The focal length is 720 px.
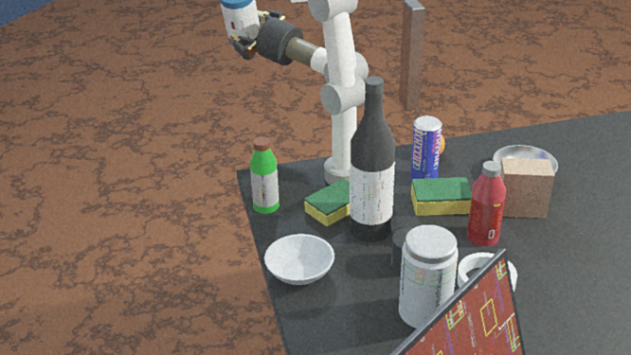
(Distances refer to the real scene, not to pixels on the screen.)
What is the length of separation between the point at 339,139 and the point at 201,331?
89.4 centimetres

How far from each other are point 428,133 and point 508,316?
0.459m

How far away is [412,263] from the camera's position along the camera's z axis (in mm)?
1037

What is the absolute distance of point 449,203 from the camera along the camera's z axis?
1.322m

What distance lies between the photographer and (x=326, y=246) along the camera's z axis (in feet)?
4.010

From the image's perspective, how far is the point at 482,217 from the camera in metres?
1.227

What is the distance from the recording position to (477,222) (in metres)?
1.240

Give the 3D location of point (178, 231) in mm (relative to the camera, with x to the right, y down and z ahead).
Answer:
(-448, 177, 2388)

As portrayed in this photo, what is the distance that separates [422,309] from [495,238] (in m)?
0.260

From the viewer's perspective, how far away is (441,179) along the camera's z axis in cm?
136.8

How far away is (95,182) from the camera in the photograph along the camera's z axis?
8.642 feet

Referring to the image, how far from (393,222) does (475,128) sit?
167.5 centimetres

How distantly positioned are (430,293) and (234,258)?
50.72 inches

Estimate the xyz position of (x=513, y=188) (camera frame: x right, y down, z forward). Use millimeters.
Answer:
(360, 21, 1292)

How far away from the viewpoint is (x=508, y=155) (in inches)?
57.63

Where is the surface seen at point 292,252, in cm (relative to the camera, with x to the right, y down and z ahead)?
(-4.0, 12.8, 124.2)

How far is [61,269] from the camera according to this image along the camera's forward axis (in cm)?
224.9
